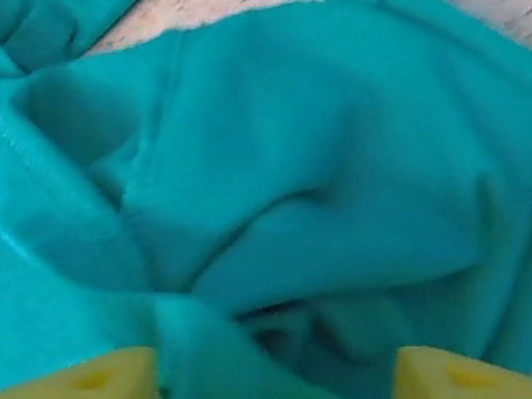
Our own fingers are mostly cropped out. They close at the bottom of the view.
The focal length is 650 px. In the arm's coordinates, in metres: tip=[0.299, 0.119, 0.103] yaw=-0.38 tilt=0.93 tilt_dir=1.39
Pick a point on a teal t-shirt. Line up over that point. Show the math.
Teal t-shirt: at (288, 192)
Going straight down, the gripper lands at: (312, 392)
Gap right in the picture ≈ -0.006 m
Gap up in the picture ≈ 0.042 m
Picture right, in the arm's axes = (cos(yaw), sin(yaw)) = (cos(-0.38), sin(-0.38)) = (0.929, -0.371)
Picture up, in the arm's axes = (-sin(yaw), cos(yaw)) = (0.371, 0.929)
Move = gap right × picture right + gap up × picture up = -0.006 × (0.929, -0.371) + 0.042 × (0.371, 0.929) = (0.010, 0.041) m
Target = tip + move = (0.299, 0.119) + (0.010, 0.041) = (0.309, 0.160) m
Distance to move = √(0.010² + 0.041²) = 0.042 m
Lined up before moving (within 0.02 m)? 0.042 ≥ 0.02, so no
